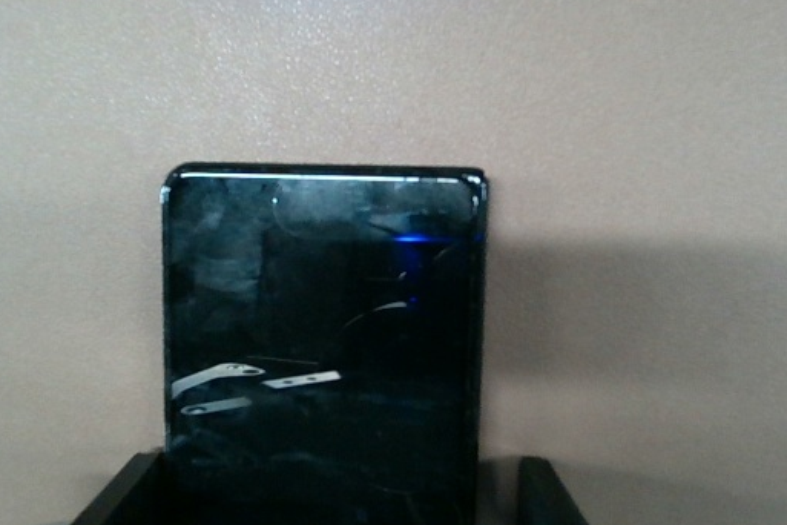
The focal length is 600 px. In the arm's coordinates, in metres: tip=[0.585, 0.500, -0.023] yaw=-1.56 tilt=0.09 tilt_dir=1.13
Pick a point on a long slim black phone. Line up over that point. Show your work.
Long slim black phone: pixel (322, 330)
Spot straight below the gripper: (346, 471)
Gap right in the picture ≈ -0.001 m
Gap up in the picture ≈ 0.046 m
Picture right, in the arm's axes = (cos(yaw), sin(yaw)) = (cos(-1.56), sin(-1.56)) = (0.011, -1.000)
Picture up, in the arm's axes = (-sin(yaw), cos(yaw)) = (1.000, 0.011)
Move = gap right * picture right + gap up * picture up = -0.001 * (0.011, -1.000) + 0.046 * (1.000, 0.011) = (0.046, 0.002) m
Goal = tip + move = (0.585, 0.500) + (0.046, 0.002) = (0.631, 0.502) m
Length of the move = sqrt(0.046^2 + 0.002^2) = 0.046 m
Lined up already (within 0.02 m)? 0.046 >= 0.02, so no
